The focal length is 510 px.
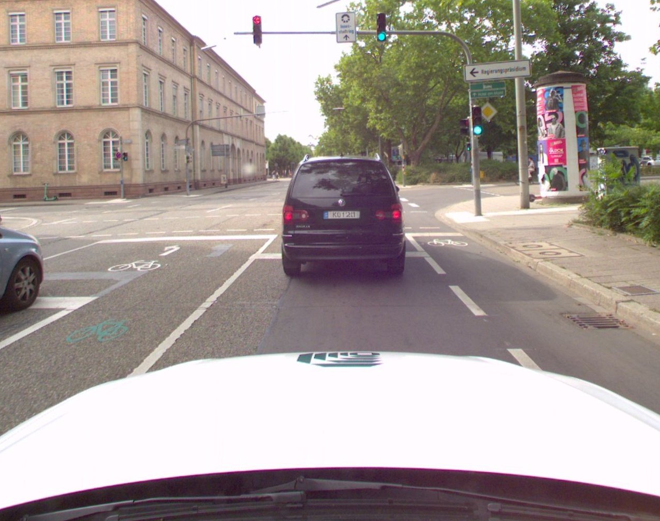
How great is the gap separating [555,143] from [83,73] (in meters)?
29.2

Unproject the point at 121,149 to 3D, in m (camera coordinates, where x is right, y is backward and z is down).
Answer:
(-13.45, -31.75, -7.05)

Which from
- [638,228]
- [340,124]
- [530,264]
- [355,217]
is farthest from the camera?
[340,124]

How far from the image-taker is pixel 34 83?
31.4 meters

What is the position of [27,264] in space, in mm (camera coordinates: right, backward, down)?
(-3477, -5938, 23)

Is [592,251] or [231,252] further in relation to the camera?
[231,252]

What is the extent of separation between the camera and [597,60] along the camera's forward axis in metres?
32.3

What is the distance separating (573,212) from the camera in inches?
526

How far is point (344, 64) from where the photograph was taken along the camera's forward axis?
34.7 metres

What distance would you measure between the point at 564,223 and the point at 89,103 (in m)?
30.5

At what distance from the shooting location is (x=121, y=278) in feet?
24.5

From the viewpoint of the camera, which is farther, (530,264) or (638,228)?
(638,228)

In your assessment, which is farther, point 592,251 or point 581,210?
point 581,210

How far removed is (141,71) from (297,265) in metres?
30.5

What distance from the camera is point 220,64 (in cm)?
5202

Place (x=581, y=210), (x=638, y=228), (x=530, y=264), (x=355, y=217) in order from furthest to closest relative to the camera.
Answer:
1. (x=581, y=210)
2. (x=638, y=228)
3. (x=530, y=264)
4. (x=355, y=217)

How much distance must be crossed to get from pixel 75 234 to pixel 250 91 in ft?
200

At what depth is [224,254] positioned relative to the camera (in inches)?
364

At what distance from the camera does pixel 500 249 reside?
30.6 feet

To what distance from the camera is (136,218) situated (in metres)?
17.9

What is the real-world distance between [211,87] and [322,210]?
46.2 m

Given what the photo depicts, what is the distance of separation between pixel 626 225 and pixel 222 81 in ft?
167

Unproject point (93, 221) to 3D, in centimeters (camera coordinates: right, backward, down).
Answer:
(-804, -1727, -134)
